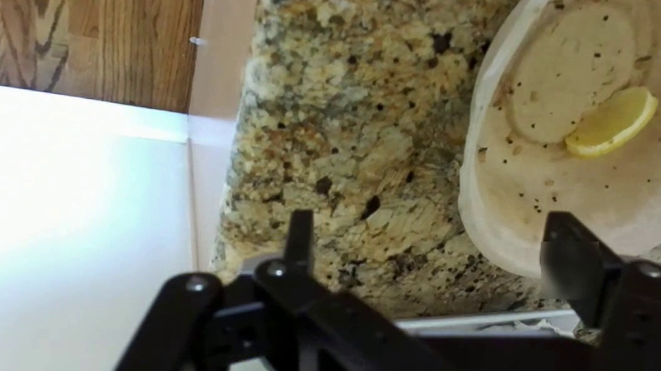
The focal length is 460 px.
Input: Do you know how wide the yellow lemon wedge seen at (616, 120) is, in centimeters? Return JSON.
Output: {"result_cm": 2.8}
